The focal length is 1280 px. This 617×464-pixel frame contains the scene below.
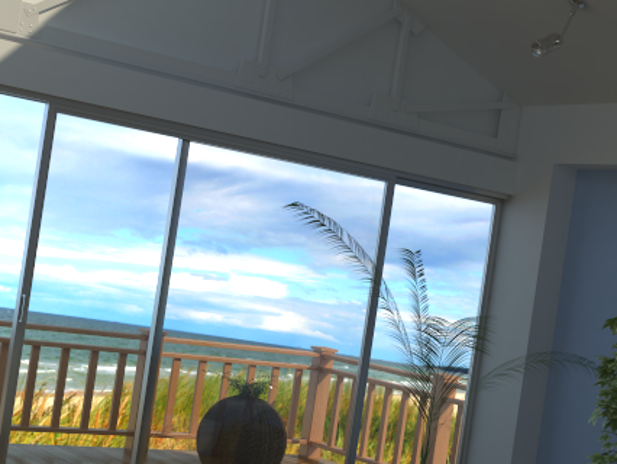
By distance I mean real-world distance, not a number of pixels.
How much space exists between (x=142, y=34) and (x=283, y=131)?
2.90 feet

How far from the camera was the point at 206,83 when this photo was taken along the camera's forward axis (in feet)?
21.9

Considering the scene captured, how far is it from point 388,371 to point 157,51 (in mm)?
2286

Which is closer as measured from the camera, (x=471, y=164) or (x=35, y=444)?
(x=35, y=444)

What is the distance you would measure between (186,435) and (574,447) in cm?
226

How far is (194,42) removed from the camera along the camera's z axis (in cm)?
667

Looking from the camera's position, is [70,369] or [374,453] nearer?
[70,369]

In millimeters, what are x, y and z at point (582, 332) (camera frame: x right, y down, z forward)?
(1604, 588, 7391)

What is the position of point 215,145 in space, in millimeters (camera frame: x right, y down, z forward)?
(-474, -442, 6727)

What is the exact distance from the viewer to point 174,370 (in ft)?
21.9

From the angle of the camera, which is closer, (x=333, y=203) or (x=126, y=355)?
(x=126, y=355)

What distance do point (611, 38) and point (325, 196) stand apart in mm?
1770

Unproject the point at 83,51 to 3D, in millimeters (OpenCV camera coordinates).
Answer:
(-1062, -855, 6303)

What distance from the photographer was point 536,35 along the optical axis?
6877mm

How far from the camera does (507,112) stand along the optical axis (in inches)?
305

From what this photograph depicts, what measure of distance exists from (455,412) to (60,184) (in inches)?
112

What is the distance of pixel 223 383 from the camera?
683cm

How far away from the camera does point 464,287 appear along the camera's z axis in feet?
25.4

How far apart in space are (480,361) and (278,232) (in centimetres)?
168

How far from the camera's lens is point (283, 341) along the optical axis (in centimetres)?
701

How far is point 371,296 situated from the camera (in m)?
7.30
